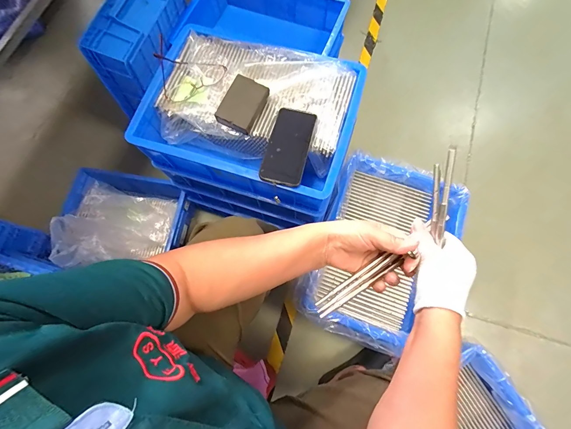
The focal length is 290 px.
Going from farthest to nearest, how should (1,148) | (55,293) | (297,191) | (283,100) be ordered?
(1,148) → (283,100) → (297,191) → (55,293)

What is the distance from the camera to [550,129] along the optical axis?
97.3 cm

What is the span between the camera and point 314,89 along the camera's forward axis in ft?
1.90

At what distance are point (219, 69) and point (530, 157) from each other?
1030 mm

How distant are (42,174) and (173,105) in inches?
33.07

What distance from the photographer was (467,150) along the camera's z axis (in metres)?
0.94

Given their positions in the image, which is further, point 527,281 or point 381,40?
point 381,40

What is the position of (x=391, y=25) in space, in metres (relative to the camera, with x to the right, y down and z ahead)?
(0.411, -0.735, 1.113)

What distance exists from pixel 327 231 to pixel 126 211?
0.64 meters

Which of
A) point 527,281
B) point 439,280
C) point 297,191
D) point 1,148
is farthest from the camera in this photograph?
point 1,148

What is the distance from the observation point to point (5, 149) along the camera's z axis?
40.74 inches

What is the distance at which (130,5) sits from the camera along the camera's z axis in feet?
2.20

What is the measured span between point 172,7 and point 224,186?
495 millimetres

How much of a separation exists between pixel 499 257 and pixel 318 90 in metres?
0.72

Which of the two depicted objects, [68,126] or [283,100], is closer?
[283,100]

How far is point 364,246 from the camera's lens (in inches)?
14.35

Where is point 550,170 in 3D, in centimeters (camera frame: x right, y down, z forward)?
(84.6, -13.9, 91.5)

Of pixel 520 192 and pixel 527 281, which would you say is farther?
pixel 520 192

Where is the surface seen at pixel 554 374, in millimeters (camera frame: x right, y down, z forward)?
(741, 440, 788)

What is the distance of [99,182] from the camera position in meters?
0.83

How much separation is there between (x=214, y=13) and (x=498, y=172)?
3.417ft

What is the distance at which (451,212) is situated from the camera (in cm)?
70.6

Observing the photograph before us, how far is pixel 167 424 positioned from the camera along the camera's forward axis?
0.18 metres
